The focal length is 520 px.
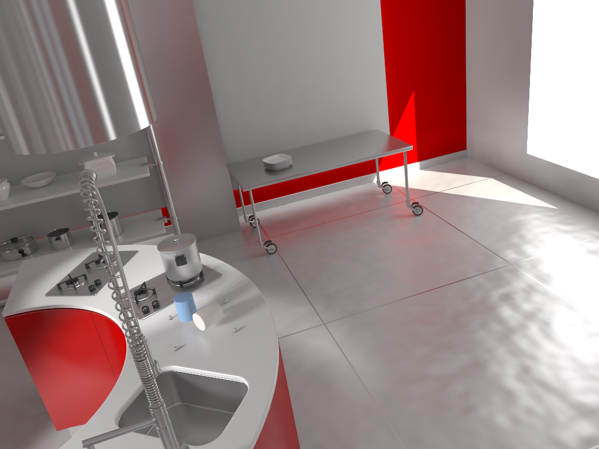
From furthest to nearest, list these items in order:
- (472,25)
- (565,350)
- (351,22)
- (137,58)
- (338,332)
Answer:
(472,25)
(351,22)
(338,332)
(565,350)
(137,58)

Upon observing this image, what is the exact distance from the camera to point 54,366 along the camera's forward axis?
2.69 metres

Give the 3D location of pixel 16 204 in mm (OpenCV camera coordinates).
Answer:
(-2134, -148, 3906)

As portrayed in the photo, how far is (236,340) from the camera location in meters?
2.06

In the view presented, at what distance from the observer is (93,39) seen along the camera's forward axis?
1.98 m

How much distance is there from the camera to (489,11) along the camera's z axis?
504 centimetres

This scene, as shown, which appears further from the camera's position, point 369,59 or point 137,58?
point 369,59

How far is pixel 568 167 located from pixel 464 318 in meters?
2.11

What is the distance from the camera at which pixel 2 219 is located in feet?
14.6

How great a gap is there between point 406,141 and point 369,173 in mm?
539

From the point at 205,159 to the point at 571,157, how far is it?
11.1 feet

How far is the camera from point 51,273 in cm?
284

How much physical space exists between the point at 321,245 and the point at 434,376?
1863mm

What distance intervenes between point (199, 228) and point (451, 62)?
3.20 m

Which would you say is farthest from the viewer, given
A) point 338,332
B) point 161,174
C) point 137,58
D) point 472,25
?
point 472,25

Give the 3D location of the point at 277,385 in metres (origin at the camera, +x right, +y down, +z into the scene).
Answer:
(-0.08, 0.58, 1.86)

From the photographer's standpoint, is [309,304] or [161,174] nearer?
[309,304]

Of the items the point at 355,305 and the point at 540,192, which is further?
the point at 540,192

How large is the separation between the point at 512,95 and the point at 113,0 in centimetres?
411

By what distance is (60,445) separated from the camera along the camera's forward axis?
2881 millimetres

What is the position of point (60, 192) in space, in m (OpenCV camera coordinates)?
(-1.84, -0.25, 4.00)

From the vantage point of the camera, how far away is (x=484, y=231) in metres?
4.38

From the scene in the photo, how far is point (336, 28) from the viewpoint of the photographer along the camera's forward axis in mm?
4737
